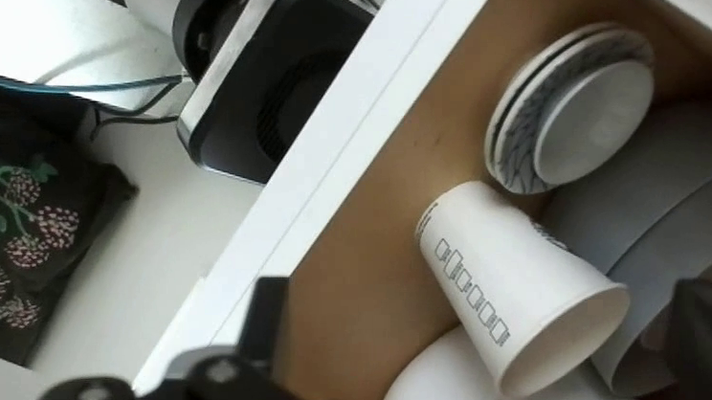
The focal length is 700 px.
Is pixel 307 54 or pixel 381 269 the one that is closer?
pixel 381 269

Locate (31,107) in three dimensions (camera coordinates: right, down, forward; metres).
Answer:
(-0.547, -0.155, 1.188)

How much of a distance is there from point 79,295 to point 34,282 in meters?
0.078

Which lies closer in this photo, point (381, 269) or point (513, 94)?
point (513, 94)

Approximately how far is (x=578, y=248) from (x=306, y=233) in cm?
15.5

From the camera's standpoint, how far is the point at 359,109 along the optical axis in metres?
0.335

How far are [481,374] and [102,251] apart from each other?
0.892 metres

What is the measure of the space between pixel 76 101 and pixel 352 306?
941 millimetres

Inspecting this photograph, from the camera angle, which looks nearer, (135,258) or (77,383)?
(77,383)

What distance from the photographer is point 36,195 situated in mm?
1126

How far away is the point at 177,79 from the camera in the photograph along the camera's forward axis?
84.4 centimetres

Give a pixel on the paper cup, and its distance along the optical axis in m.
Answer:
(497, 269), 0.331 m

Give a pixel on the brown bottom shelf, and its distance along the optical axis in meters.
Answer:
(343, 318), 0.407 meters

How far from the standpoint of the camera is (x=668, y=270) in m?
0.352

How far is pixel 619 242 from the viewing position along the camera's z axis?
1.215 feet

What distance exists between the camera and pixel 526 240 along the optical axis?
1.100 feet

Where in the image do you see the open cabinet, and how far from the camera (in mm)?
(370, 96), 331 mm

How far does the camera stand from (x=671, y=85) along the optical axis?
369mm

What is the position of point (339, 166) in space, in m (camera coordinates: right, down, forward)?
(-0.008, -0.016, 0.339)

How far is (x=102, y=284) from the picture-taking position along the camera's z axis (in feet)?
3.819
